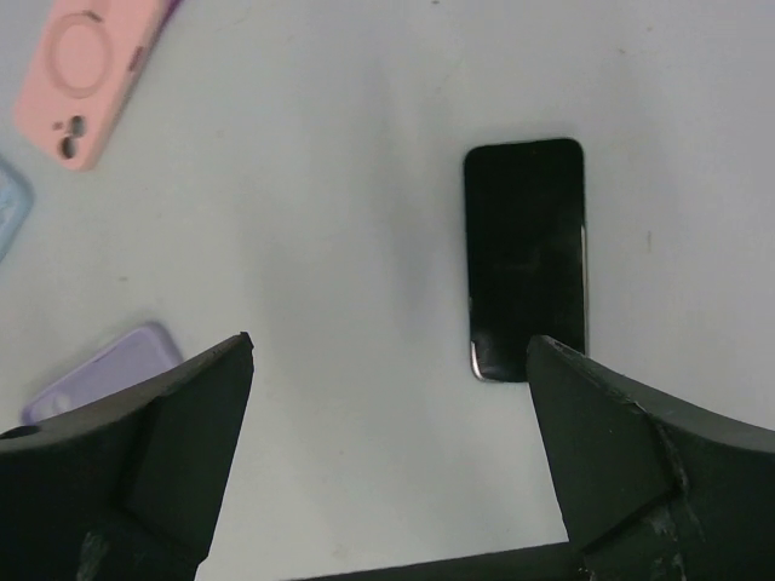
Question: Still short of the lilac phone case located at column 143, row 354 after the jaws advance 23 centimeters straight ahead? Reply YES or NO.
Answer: NO.

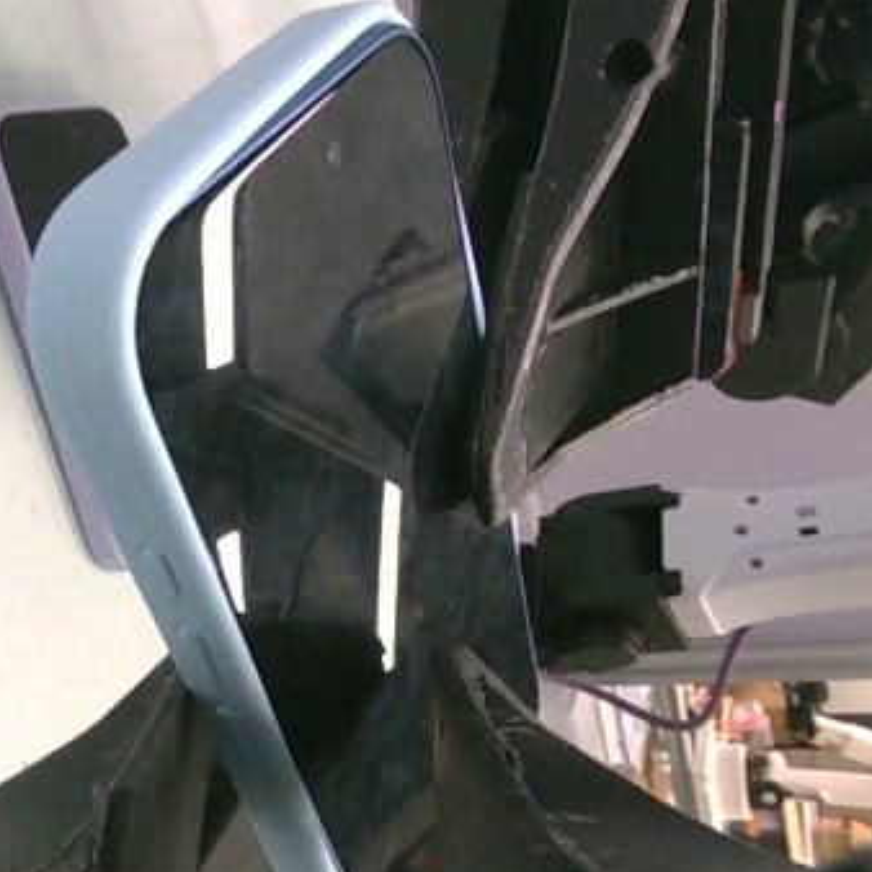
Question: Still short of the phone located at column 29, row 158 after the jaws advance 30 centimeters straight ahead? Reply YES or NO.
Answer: NO.

